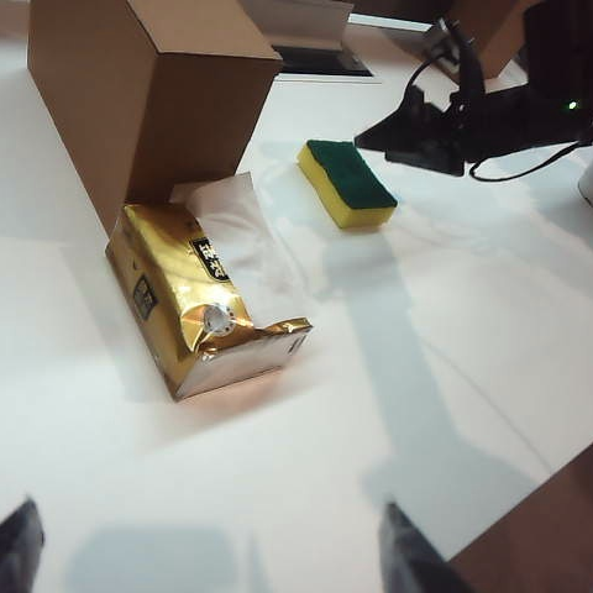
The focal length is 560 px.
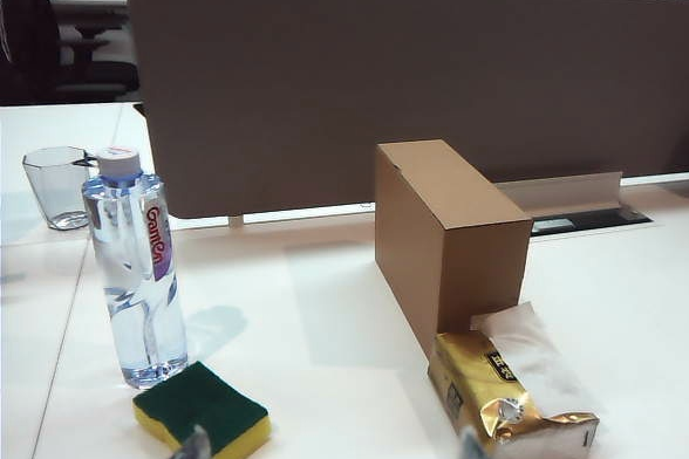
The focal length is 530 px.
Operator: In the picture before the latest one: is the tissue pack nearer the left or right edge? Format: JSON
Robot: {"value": "left"}
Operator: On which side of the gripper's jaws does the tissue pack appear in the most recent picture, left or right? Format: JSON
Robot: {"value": "right"}
